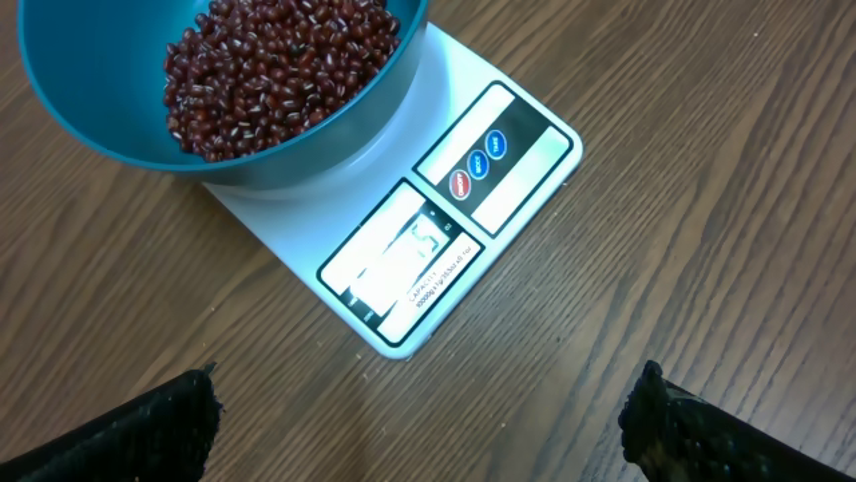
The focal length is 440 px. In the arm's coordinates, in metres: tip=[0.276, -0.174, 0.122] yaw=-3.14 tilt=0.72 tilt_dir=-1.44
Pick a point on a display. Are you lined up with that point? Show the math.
Display: at (400, 261)
Going straight down, the gripper lands at: (456, 374)
Gap right in the image ~ -0.026 m
Gap up in the image ~ 0.054 m
Image right, in the arm's axes = (cos(yaw), sin(yaw)) = (cos(-3.14), sin(-3.14)) = (-1.000, -0.002)
Image up, in the arm's axes = (-sin(yaw), cos(yaw)) = (0.002, -1.000)
Move = gap right * image right + gap up * image up = -0.026 * (-1.000, -0.002) + 0.054 * (0.002, -1.000) = (0.026, -0.054) m
Target = tip + move = (0.276, -0.174) + (0.026, -0.054) = (0.302, -0.228) m
Distance to move = sqrt(0.026**2 + (-0.054)**2) = 0.060 m
Lined up (within 0.02 m)? 0.060 >= 0.02, so no
